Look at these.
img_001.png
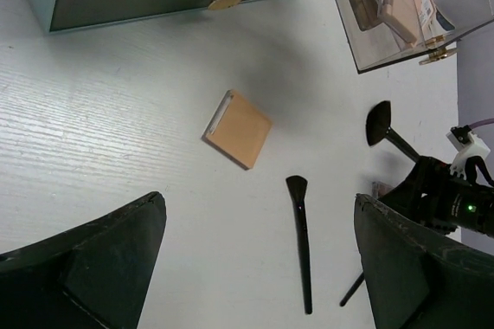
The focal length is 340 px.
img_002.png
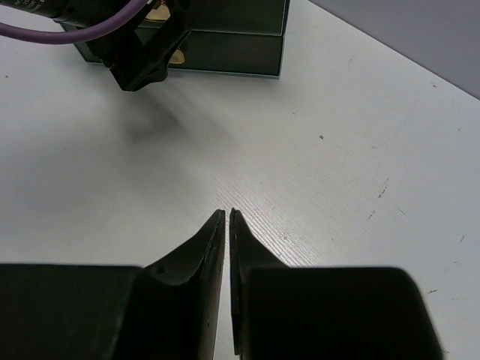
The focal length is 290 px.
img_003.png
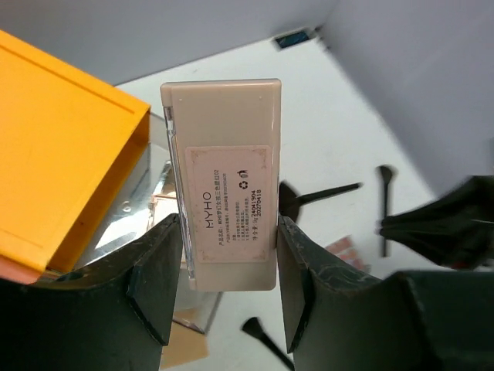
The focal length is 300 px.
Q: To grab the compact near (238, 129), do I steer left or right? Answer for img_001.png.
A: left
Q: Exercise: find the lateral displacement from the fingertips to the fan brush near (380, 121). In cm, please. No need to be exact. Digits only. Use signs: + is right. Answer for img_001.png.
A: 18
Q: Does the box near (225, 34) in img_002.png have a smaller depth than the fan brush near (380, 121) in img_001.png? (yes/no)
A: Yes.
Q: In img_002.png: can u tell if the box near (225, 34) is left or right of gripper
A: left
